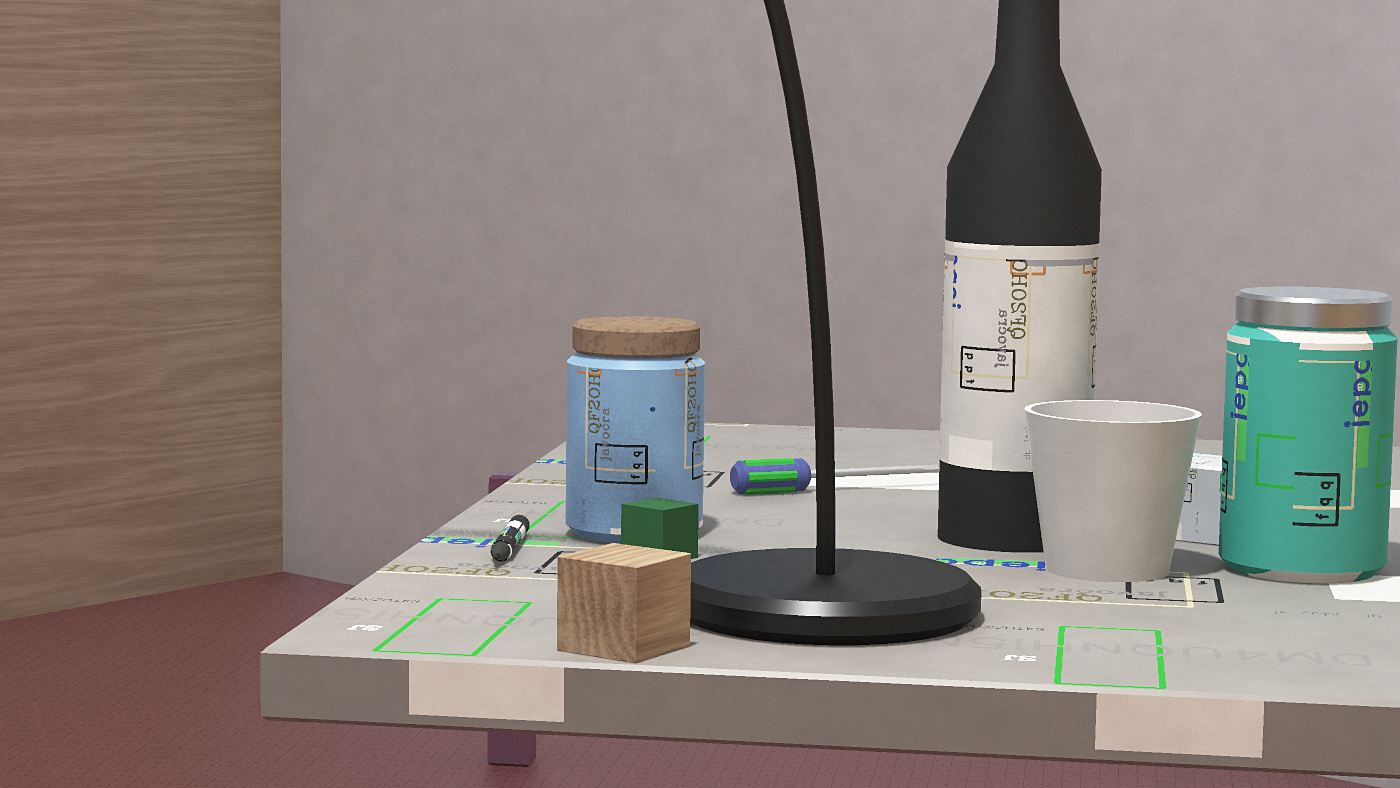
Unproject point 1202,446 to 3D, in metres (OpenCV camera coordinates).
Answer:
(0.316, 0.033, 1.705)

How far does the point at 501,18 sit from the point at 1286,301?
3.433 metres

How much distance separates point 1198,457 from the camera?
4.545 ft

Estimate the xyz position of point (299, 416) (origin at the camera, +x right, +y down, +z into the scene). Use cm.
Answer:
(-73.7, 4.1, 498.5)

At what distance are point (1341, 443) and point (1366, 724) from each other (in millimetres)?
244

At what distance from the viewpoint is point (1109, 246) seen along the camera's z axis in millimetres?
3843

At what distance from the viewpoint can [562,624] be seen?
3.565ft

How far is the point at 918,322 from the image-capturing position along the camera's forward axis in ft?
13.347

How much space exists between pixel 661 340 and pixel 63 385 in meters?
3.481

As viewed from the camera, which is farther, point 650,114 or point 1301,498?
point 650,114

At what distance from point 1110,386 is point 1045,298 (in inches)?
101.82

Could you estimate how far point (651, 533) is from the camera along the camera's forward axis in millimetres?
1281

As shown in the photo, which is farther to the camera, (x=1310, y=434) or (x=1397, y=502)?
(x=1397, y=502)

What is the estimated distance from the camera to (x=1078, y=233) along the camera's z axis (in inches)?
51.73

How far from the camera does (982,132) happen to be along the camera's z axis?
1318 millimetres

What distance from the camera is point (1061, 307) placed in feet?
4.308

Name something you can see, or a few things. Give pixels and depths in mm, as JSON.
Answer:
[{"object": "jar", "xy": [632, 419], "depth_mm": 1316}]

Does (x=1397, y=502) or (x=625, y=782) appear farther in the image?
(x=625, y=782)
